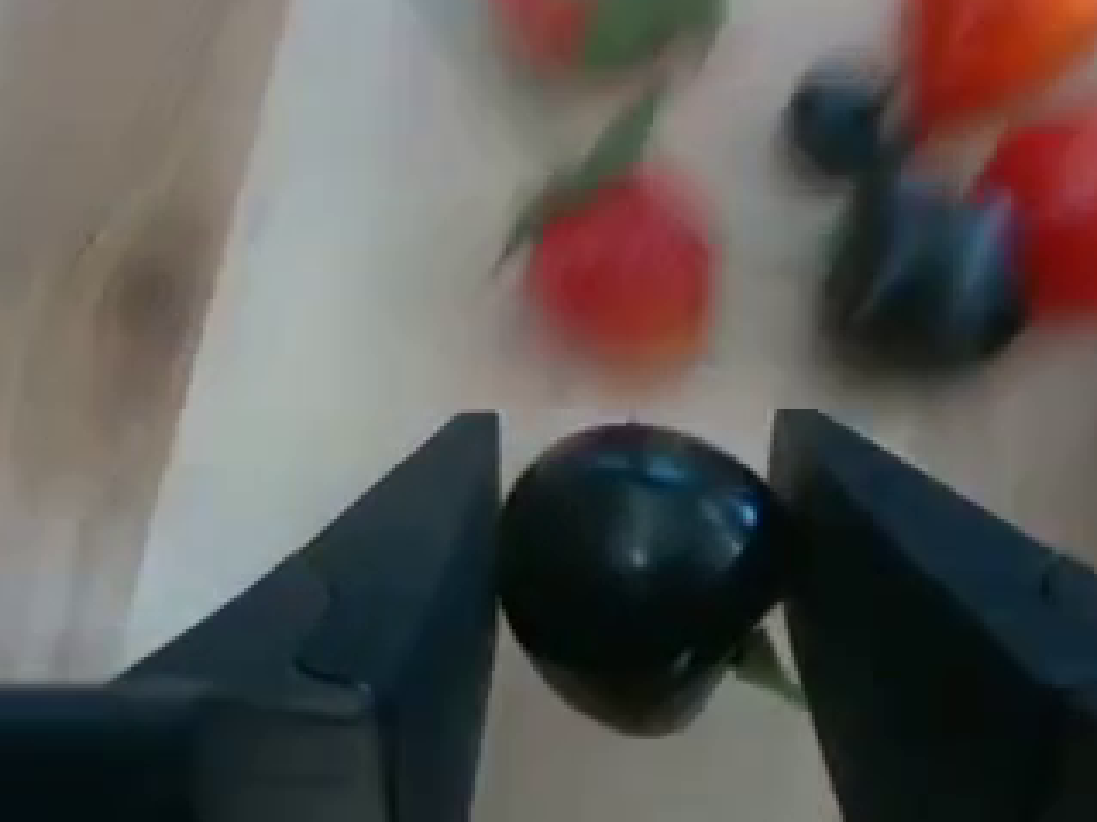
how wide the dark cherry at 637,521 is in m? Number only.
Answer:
0.023
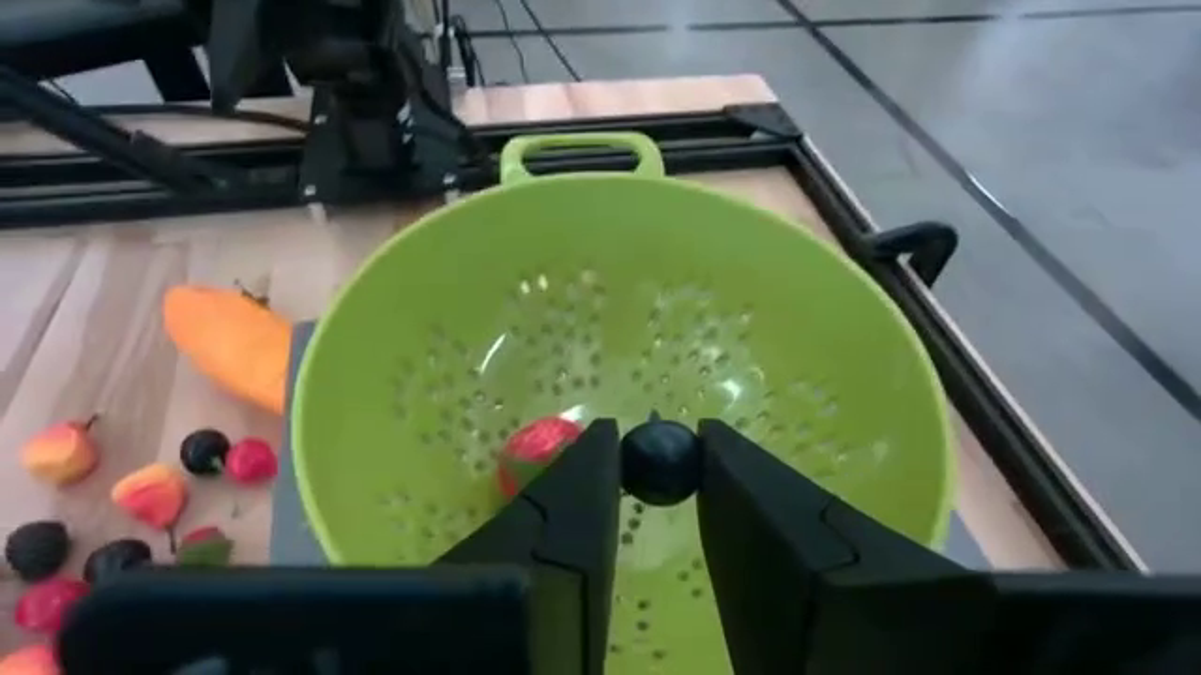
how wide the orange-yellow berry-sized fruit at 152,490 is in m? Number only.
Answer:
0.031
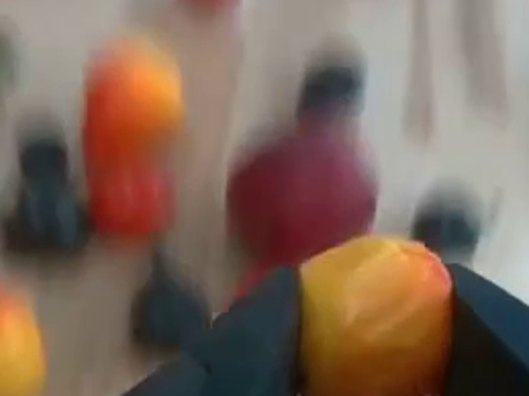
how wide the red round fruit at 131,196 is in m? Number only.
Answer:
0.023
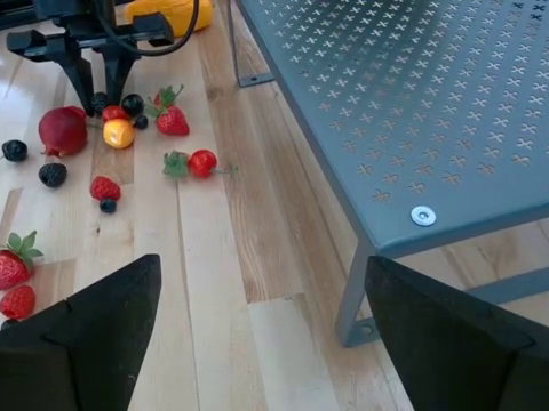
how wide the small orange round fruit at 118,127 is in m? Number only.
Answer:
0.030
